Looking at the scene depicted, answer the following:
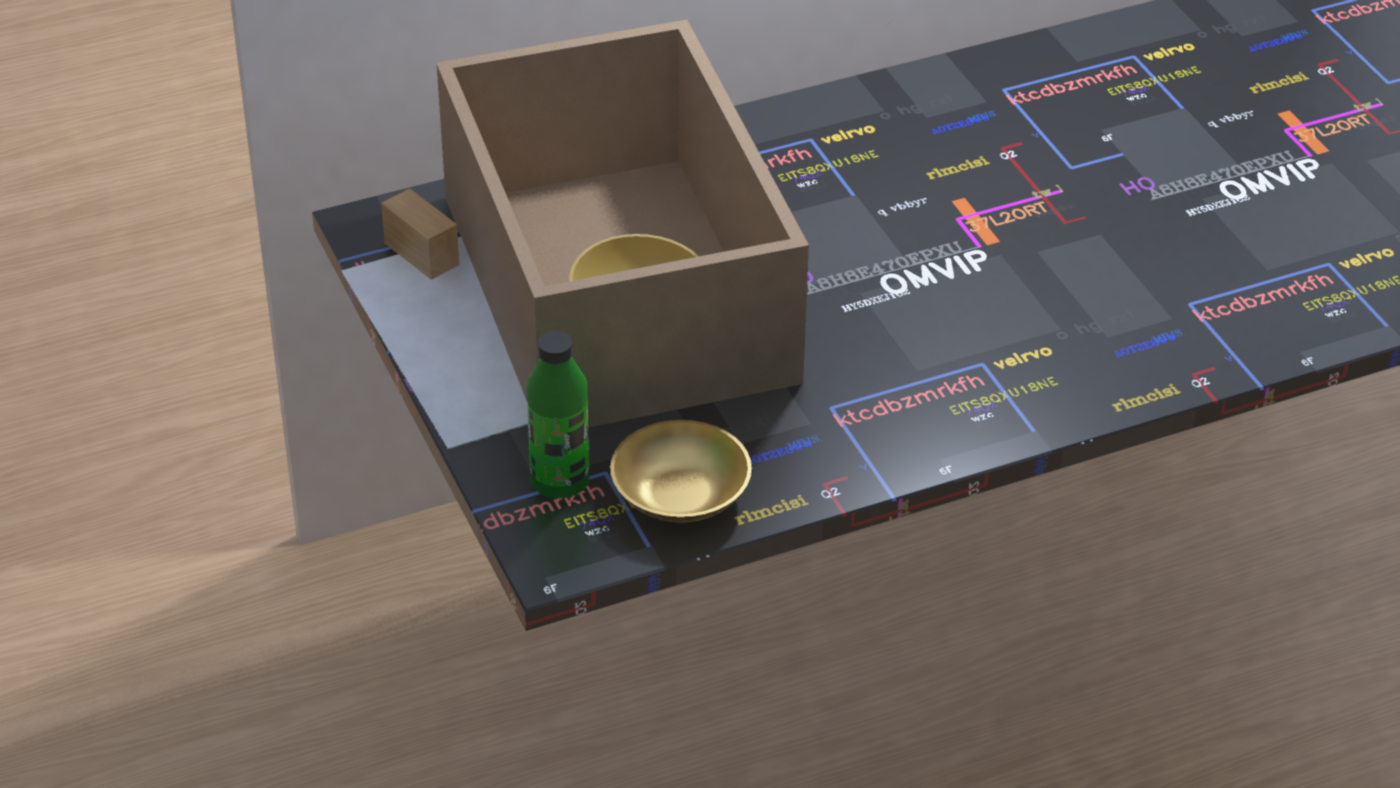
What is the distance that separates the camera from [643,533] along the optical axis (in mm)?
2576

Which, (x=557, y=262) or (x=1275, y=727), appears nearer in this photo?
(x=557, y=262)

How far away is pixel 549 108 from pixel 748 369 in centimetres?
38.5

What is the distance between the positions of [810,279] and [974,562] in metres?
0.742

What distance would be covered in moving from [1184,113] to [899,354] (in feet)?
1.684

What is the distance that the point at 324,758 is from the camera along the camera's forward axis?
323.7 cm

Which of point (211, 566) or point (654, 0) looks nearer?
point (654, 0)

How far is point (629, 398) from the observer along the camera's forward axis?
2673mm

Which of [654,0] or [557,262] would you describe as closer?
[557,262]

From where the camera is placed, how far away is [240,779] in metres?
3.213

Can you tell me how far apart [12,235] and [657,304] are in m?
1.621

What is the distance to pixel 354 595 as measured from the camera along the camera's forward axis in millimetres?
3429

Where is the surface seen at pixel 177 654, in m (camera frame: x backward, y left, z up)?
(-3.355, 0.615, -0.306)

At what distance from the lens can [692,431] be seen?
2.639 metres

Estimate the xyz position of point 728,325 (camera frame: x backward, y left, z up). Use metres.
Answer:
(-2.651, -0.026, 0.064)

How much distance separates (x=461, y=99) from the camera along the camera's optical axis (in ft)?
9.125

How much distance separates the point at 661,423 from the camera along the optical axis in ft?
8.646
